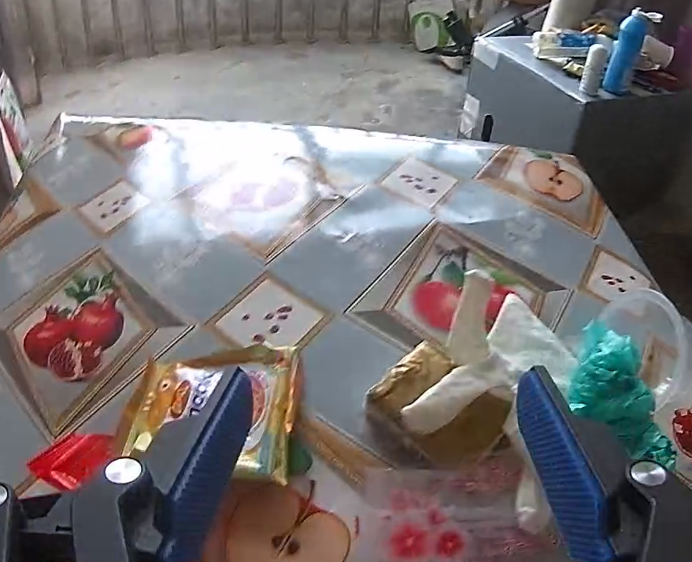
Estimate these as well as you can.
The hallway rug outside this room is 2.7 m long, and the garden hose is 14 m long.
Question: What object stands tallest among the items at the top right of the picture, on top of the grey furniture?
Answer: Bottle

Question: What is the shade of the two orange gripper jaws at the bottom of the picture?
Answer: Blue

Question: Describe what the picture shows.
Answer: A gripper with two jaws reaches over a table with a fruit-patterned cover, on which lie several wrappers and crumpled plastic items.

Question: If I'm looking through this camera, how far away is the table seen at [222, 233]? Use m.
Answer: Roughly 0.394 metres

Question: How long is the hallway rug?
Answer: The hallway rug is 2.7 m long.

